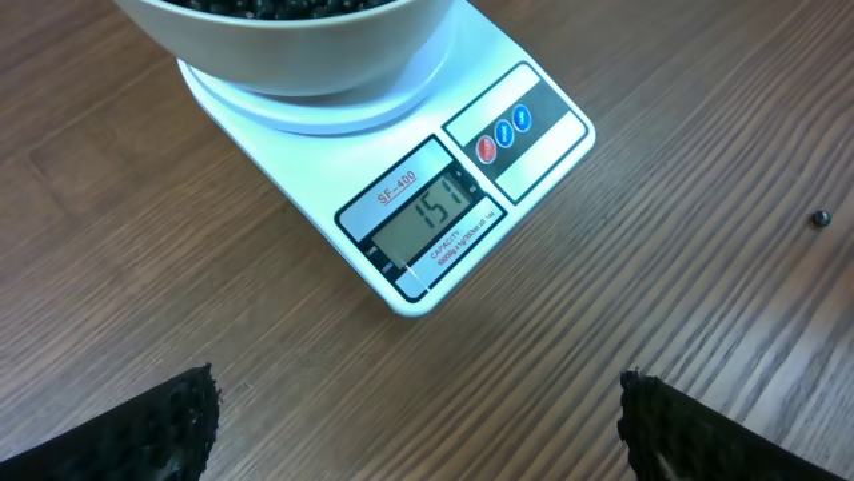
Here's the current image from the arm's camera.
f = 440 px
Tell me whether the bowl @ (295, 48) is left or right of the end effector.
The bowl @ (295, 48)? left.
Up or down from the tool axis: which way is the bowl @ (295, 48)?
The gripper should go up.
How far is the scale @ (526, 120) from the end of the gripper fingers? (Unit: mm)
About 177 mm straight-line.
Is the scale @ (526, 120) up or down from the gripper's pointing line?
It's up.
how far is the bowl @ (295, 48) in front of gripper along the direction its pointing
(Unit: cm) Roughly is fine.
Approximately 8 cm.
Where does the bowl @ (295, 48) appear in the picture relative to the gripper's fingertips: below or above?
In the picture, the bowl @ (295, 48) is above the gripper's fingertips.
